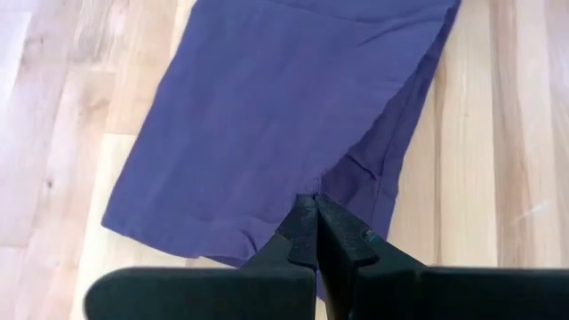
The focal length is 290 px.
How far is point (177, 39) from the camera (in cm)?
26.6
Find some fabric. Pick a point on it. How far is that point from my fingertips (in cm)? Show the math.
Where the fingertips would meet: pixel (313, 213), depth ≈ 11.0 cm
Fabric: pixel (250, 139), depth ≈ 23.6 cm
Ahead = object depth − fingertip depth = 23.6 − 11.0 = 12.6 cm
Right of the fingertips ≈ -4.0 cm
Down from the fingertips ≈ -3.8 cm
Distance = √(ahead² + right² + down²) = √(12.6² + (-4.0)² + (-3.8)²) = 13.8 cm
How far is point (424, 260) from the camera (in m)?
0.225
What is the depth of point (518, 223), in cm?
22.7
